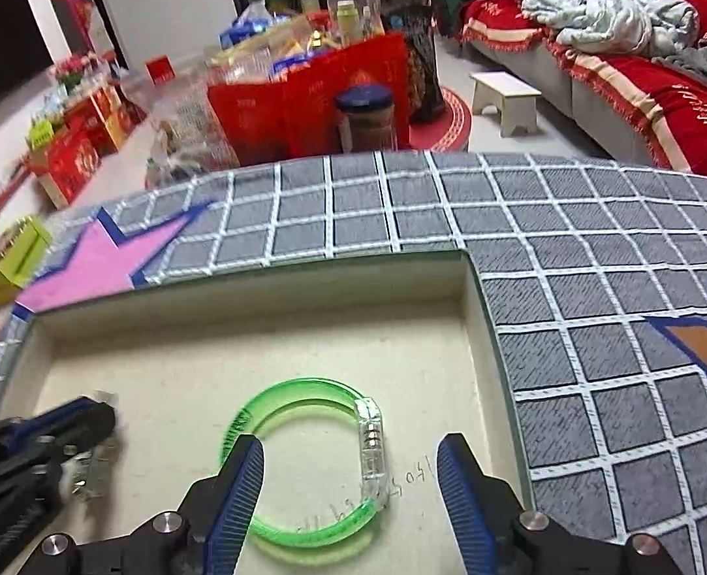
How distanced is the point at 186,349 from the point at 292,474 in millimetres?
101

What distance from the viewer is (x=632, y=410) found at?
0.158 meters

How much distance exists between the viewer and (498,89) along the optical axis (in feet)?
4.422

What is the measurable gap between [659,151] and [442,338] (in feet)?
3.264

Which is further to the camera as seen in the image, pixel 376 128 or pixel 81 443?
pixel 376 128

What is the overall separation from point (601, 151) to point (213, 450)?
5.061ft

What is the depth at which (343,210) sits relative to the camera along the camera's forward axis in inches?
11.56

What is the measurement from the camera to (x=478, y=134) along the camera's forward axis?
1.465 meters

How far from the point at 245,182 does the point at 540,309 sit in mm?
258

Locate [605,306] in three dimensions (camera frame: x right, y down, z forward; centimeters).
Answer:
(14.8, 0.6, 20.3)

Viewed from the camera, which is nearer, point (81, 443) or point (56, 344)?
point (81, 443)

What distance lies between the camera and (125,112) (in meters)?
2.161

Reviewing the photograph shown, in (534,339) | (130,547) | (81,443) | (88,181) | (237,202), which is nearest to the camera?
(130,547)

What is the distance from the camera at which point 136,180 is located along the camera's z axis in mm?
1715

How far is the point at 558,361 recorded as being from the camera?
0.606 ft

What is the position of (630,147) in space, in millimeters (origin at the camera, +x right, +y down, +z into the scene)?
(774, -425, 889)

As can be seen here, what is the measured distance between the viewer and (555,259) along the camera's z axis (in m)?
0.233

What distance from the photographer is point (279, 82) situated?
541 mm

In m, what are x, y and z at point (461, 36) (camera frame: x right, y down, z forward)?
(0.635, -1.531, 2.012)

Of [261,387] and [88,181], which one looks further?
[88,181]

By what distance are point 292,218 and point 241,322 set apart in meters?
0.106

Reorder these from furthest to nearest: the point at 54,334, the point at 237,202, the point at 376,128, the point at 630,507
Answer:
the point at 376,128 → the point at 237,202 → the point at 54,334 → the point at 630,507

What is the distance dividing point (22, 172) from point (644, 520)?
7.842ft
